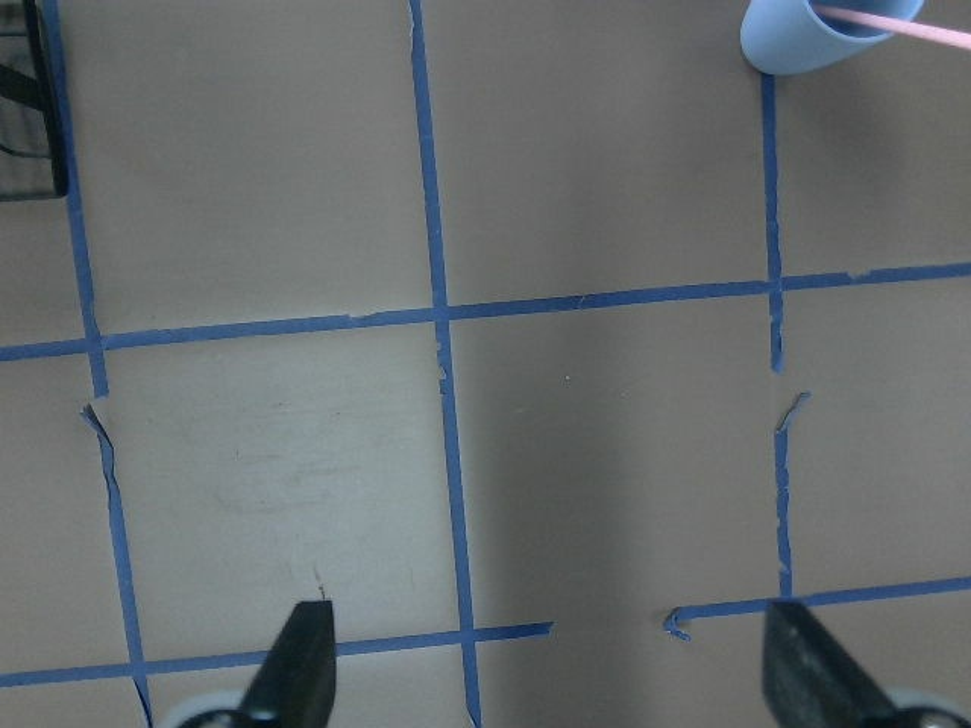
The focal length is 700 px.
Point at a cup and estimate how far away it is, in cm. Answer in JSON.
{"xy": [804, 38], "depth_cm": 40.9}
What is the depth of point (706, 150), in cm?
49.5
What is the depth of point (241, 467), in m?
0.502
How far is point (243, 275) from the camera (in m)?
0.488
